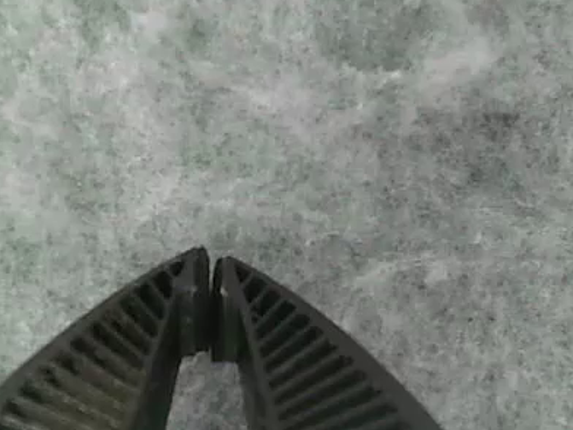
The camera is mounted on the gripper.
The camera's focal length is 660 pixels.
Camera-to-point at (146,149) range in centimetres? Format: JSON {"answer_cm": 12.9}
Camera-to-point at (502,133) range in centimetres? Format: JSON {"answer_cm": 14.8}
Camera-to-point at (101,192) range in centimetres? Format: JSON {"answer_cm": 12.7}
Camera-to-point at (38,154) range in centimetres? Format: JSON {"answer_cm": 12.5}
